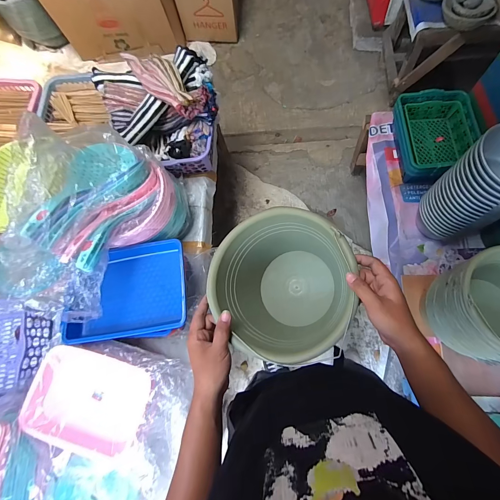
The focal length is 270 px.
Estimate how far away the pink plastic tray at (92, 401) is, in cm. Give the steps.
Opposite edges: (32, 381), (143, 422)
Real span ~ 30.7 cm
Span in pixels = sqrt((143 - 32)**2 + (422 - 381)**2) = 118 px
Distance from the camera = focal length * real span / span in pixels = 270 * 30.7 / 118 = 70.2 cm
